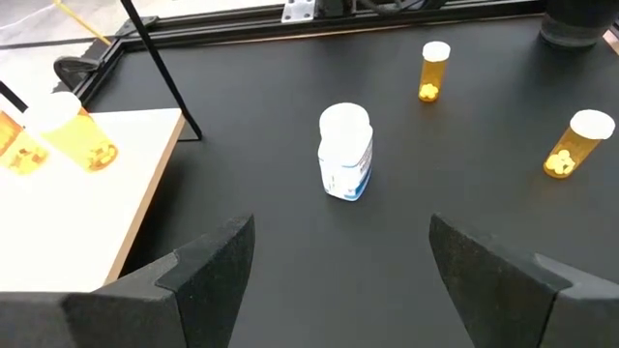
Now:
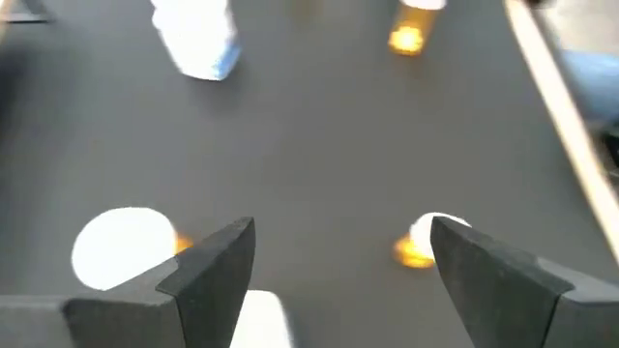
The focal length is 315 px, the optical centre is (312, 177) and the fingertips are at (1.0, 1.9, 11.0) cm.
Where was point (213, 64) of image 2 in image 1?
[351, 188]
